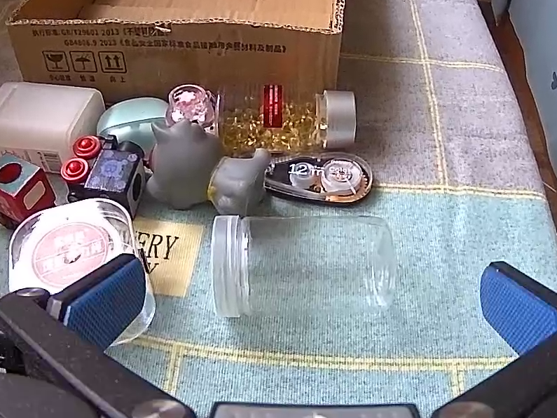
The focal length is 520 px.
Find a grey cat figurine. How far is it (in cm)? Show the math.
Position in the image: (190, 165)
Opposite edges: (151, 160), (264, 175)
Apparent size = √((264 - 151)² + (175 - 160)²) = 114 px
True size ≈ 7.0 cm
Distance from the camera = focal length × true size / apparent size = 520 × 7.0 / 114 = 31.9 cm
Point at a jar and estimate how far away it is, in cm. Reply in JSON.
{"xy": [314, 263], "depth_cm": 30.4}
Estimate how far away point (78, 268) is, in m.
0.240
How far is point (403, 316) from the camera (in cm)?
27.9
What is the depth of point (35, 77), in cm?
37.4
